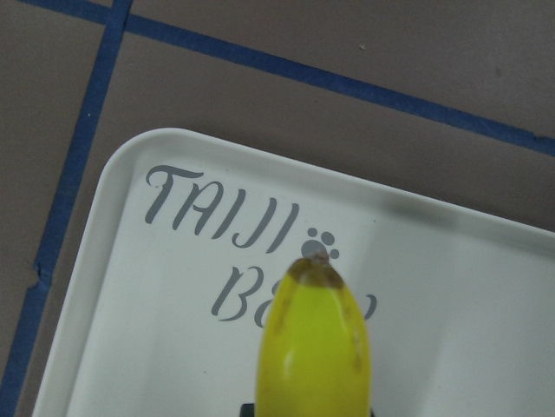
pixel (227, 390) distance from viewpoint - 0.200 m
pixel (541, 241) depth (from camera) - 0.215 m
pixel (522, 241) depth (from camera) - 0.216 m
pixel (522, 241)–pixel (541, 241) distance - 0.010 m
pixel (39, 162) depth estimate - 0.201 m
